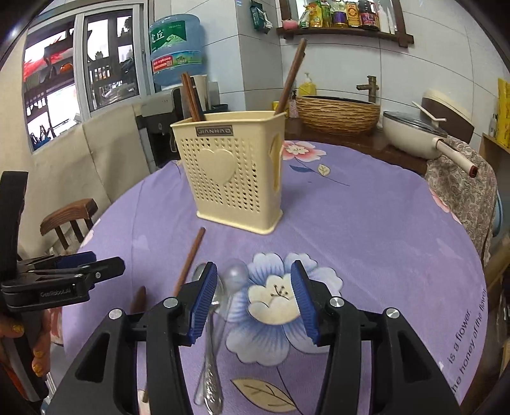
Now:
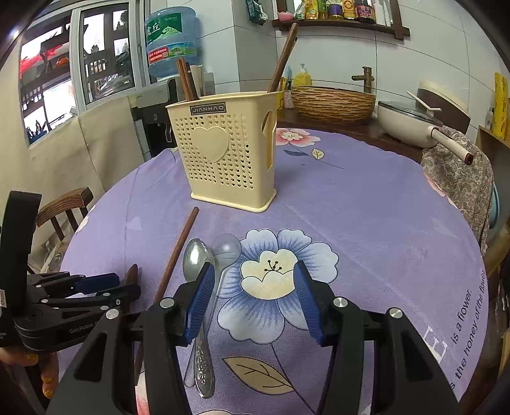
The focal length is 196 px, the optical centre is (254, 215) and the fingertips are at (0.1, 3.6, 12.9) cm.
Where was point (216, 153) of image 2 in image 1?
[223, 176]
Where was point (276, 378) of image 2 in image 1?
[281, 397]
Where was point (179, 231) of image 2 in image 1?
[186, 252]
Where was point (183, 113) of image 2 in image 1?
[189, 134]
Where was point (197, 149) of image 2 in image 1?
[203, 170]
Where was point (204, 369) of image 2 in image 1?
[213, 390]
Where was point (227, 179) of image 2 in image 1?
[234, 202]
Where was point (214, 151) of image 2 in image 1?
[220, 174]
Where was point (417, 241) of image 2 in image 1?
[421, 264]
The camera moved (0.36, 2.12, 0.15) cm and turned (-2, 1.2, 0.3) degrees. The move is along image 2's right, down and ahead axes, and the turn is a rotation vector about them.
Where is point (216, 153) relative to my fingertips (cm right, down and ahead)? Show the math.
Match in image 1: (223, 176)
Lens distortion: too large to triangulate
Estimated depth ≈ 23.5 cm
Right of the camera ≈ -4.8 cm
Down from the camera ≈ -7.7 cm
From the fingertips = (right, down, depth) - fingertips = (-4.8, -7.7, 23.5) - (0.1, 3.6, 12.9) = (-4.9, -11.3, 10.6) cm
Would closing now pinch that exact spot? no
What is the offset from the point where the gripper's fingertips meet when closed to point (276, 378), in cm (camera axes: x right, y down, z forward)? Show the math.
Match in image 1: (281, 397)
Lens distortion: too large to triangulate
Estimated depth ≈ 11.0 cm
Right of the camera ≈ 1.7 cm
Down from the camera ≈ 12.4 cm
From the fingertips = (right, down, depth) - fingertips = (1.7, 12.4, 11.0) - (0.1, 3.6, 12.9) = (1.6, 8.8, -1.9) cm
Would closing now pinch that exact spot? no
